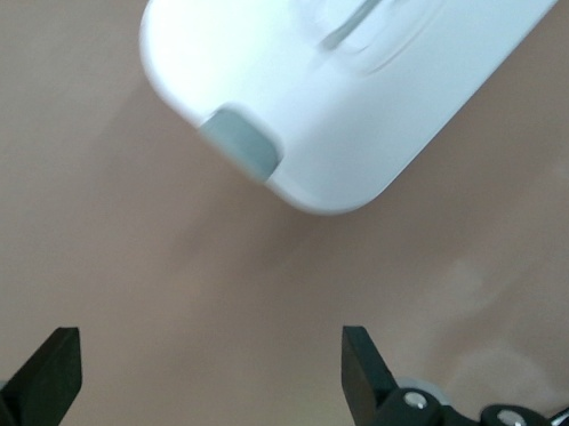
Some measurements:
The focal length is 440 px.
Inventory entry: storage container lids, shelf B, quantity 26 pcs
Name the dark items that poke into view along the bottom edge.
Gripper fingers

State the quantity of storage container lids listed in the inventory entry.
The entry lists 26 pcs of storage container lids.

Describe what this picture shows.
A white plastic object with rounded corners and a grey-green tab lies on a plain brown surface, with a robot gripper's black fingers at the bottom edge.

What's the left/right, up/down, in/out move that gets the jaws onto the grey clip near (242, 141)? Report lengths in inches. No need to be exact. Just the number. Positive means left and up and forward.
(0, 3, 7)

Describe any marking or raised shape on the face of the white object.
It has a faint rounded outline with a grey bar-like shape inside it, near the top of the photo.

